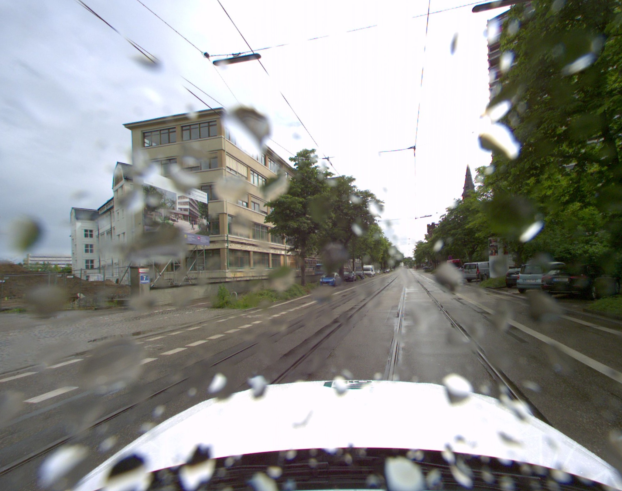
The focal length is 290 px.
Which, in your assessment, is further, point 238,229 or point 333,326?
point 238,229

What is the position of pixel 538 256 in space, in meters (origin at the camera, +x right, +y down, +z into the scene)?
(21.23, 0.98, 25.25)

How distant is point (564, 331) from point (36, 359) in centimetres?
1132

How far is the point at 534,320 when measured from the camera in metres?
7.24

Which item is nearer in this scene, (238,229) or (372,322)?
(372,322)

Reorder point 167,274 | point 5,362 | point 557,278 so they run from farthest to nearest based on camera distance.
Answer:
point 167,274
point 557,278
point 5,362

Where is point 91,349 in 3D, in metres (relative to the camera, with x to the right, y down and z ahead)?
(-5.10, 2.43, 7.38)

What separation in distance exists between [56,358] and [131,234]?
50.3 m

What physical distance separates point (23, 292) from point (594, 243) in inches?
1895

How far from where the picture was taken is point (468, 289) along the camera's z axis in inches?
706

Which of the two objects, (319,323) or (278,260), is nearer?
(319,323)

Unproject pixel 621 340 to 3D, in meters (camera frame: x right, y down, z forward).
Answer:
(6.00, 1.80, 4.93)

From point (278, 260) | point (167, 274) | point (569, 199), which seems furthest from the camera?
point (278, 260)

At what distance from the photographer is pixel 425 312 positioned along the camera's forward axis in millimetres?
9230

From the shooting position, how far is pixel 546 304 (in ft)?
32.9

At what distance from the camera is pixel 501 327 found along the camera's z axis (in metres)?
6.50

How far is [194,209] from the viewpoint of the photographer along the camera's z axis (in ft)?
64.2

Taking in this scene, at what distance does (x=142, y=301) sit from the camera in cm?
1451

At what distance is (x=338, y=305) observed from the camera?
12.8 metres

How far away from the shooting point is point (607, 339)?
5.04 m

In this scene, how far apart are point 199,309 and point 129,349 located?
7.64 m

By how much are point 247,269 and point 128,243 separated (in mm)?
22803

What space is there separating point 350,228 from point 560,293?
1051 inches
